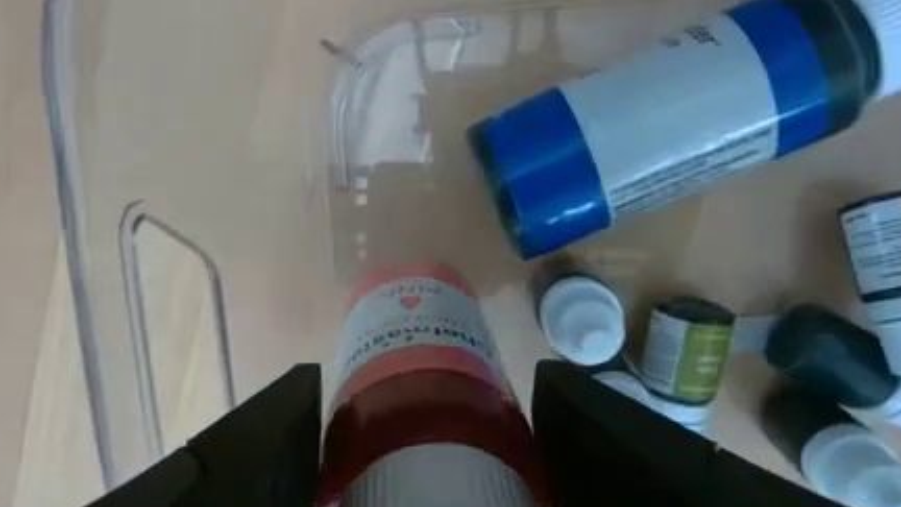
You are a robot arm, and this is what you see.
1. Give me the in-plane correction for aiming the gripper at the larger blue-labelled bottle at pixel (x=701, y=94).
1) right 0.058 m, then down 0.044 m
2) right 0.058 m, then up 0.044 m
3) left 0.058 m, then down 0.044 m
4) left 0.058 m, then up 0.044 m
2
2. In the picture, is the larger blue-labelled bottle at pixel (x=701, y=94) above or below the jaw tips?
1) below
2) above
2
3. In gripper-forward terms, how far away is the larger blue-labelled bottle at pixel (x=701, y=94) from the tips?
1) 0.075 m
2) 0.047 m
2
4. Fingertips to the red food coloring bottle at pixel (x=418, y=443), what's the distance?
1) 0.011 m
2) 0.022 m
2
